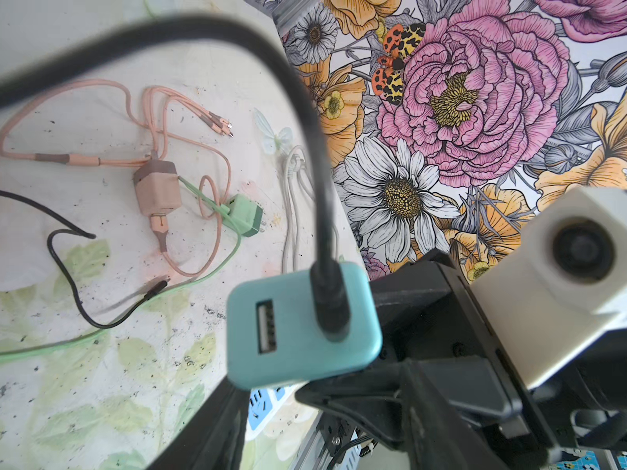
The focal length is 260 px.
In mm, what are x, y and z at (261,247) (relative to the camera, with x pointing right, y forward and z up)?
(-79, 408, -17)

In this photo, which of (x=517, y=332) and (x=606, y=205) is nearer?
(x=606, y=205)

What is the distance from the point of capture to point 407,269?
135 mm

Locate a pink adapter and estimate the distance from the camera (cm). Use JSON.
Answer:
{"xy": [157, 187], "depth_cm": 26.6}

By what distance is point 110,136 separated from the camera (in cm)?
28.1

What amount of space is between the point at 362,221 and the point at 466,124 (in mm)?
327

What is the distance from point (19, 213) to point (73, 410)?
0.148 metres

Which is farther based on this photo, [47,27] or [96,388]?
[47,27]

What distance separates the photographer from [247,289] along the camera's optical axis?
7.6cm

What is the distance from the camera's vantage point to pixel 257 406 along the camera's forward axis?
1.000 feet

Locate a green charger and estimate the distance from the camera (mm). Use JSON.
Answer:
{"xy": [245, 216], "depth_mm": 363}

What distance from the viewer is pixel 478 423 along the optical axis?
10.7 cm

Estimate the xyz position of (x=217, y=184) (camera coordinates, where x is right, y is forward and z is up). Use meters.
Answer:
(-0.133, 0.374, 0.067)

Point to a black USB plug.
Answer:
(330, 300)

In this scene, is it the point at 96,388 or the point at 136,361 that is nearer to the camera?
the point at 96,388

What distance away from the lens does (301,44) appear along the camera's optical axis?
0.682m

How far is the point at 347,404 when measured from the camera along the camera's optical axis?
104mm

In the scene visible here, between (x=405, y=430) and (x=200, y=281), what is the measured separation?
0.907 ft

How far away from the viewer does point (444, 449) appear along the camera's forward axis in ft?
0.207

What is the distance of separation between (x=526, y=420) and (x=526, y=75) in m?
0.607
